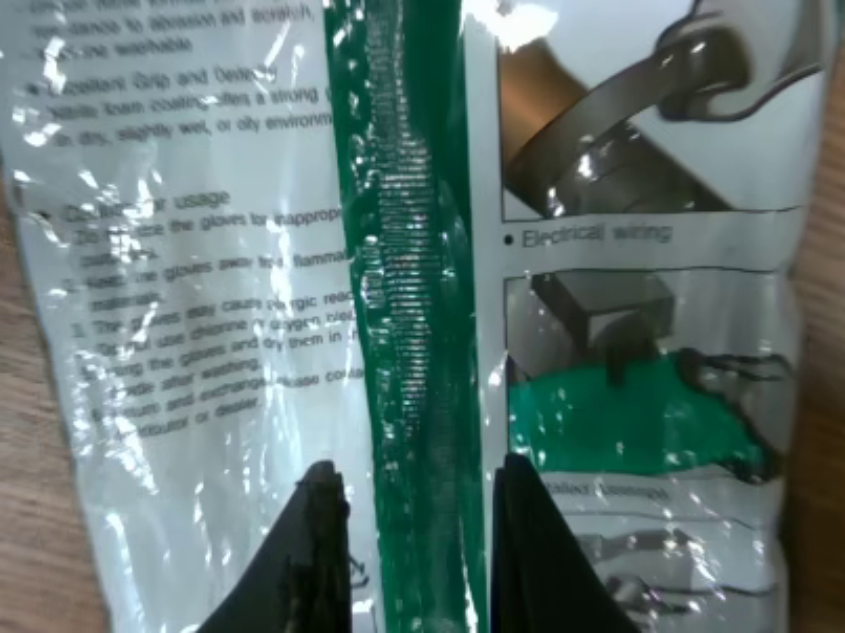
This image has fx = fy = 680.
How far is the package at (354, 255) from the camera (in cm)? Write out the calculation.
True size ≈ 12.2 cm
Edges: (22, 255), (793, 255)
Apparent size = 793 - 22 = 771 px
Depth = focal length × true size / apparent size = 680 × 12.2 / 771 = 10.8 cm
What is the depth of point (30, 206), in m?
0.103
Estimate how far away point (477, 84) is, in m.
0.100
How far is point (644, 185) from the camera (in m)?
0.103
